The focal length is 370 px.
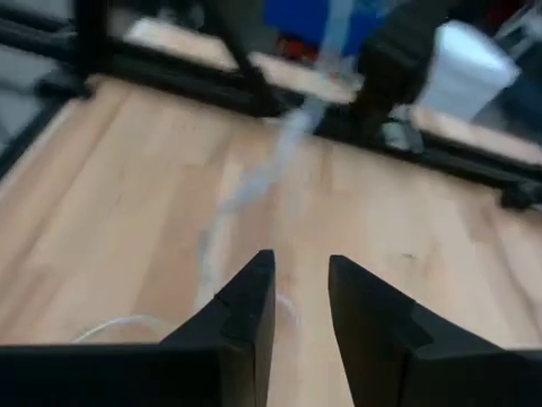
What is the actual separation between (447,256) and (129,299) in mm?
337

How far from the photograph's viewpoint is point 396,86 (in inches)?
16.97

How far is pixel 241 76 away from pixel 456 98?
137.9 centimetres

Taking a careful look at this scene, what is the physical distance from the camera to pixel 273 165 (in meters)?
0.430

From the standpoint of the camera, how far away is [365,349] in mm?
76

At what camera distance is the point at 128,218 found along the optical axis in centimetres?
32.3

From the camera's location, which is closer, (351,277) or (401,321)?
(401,321)

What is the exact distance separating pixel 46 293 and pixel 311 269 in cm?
21.6

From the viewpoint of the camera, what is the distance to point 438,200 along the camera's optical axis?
479 mm

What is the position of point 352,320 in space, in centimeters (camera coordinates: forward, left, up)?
(8.3, -1.9, -2.7)

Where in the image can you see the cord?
(244, 185)

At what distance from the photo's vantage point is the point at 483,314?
1.213 ft

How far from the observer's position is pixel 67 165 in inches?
13.45

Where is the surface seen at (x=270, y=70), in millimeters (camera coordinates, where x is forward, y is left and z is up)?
(581, 1, 211)

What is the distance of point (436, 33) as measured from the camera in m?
0.407

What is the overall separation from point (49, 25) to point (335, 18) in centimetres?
146.5

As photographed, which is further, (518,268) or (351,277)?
(518,268)

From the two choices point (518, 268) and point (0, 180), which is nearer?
point (0, 180)
